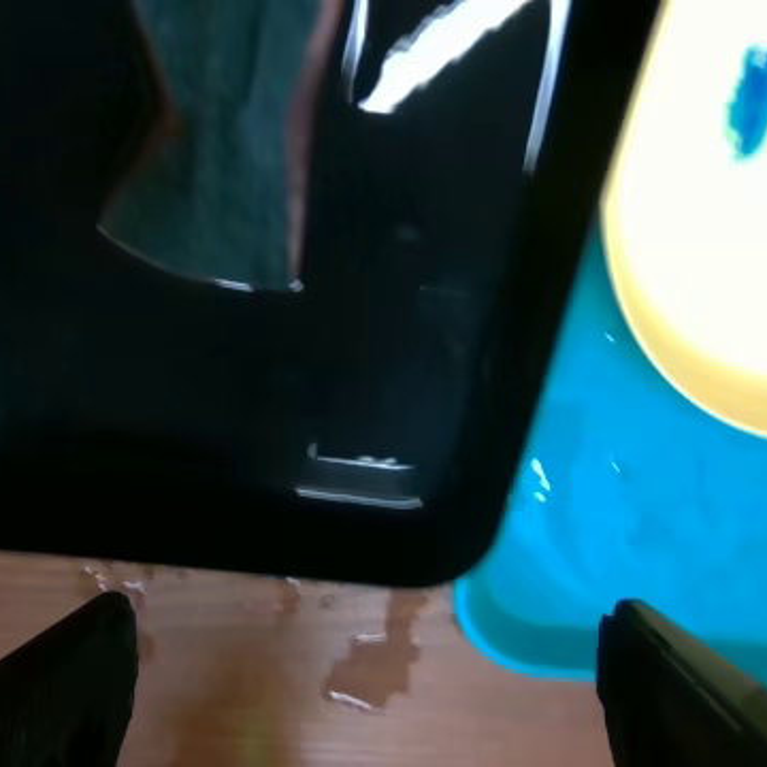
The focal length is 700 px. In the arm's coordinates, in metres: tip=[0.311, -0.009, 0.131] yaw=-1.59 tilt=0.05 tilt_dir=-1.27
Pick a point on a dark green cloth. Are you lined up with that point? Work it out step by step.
Dark green cloth: pixel (220, 182)
Spot straight below the gripper: (349, 308)
Error right in the picture: about -0.034 m
Error up in the picture: about 0.042 m
Picture right, in the arm's axes = (cos(yaw), sin(yaw)) = (cos(-1.59), sin(-1.59)) = (-0.019, -1.000)
Picture up, in the arm's axes = (-sin(yaw), cos(yaw)) = (1.000, -0.019)
Move = error right * picture right + error up * picture up = -0.034 * (-0.019, -1.000) + 0.042 * (1.000, -0.019) = (0.043, 0.033) m
New position = tip + move = (0.311, -0.009) + (0.043, 0.033) = (0.354, 0.024) m
Distance to move = sqrt(0.043^2 + 0.033^2) = 0.054 m
Lined up (within 0.02 m)? 0.054 >= 0.02, so no
